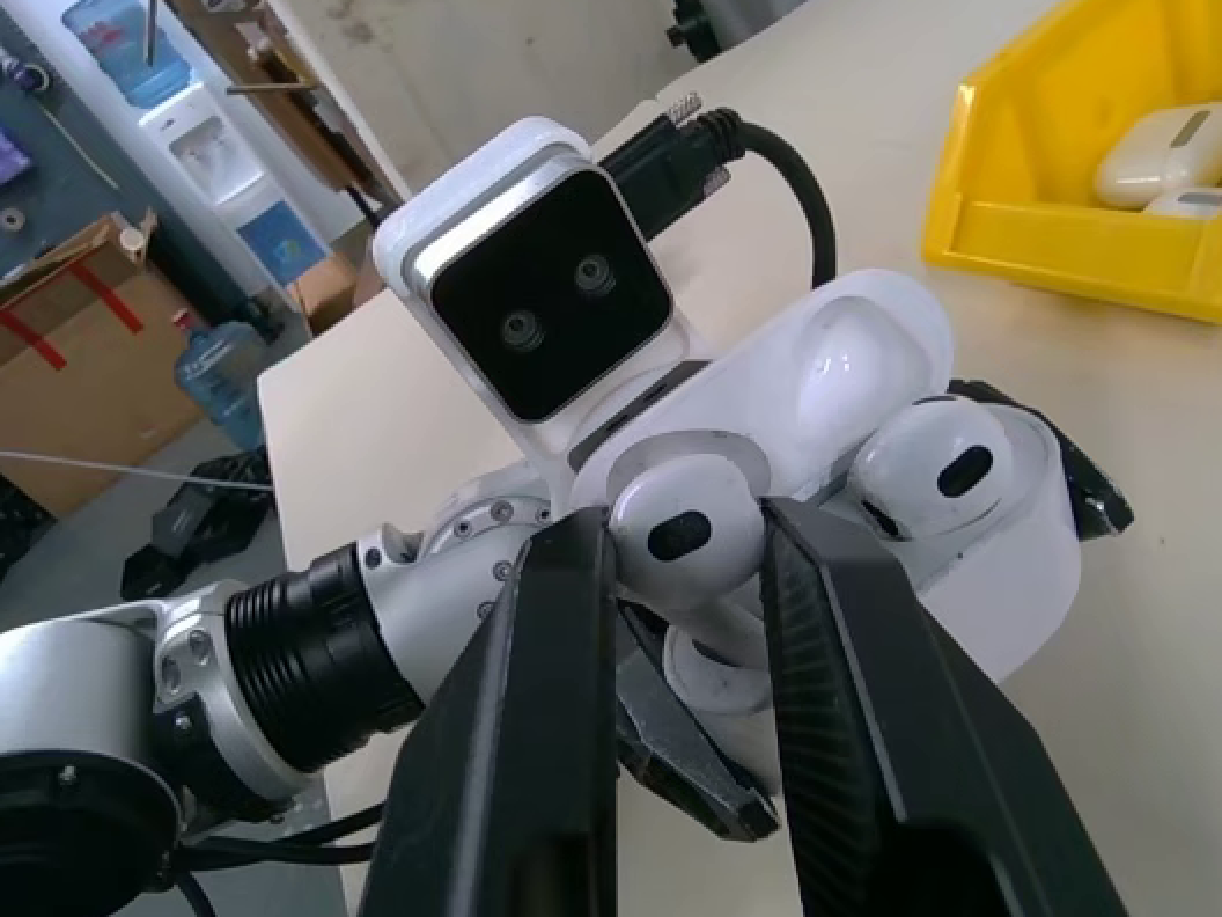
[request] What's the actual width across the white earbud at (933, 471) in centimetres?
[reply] 2.2cm
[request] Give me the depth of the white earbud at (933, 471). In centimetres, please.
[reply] 12.6cm
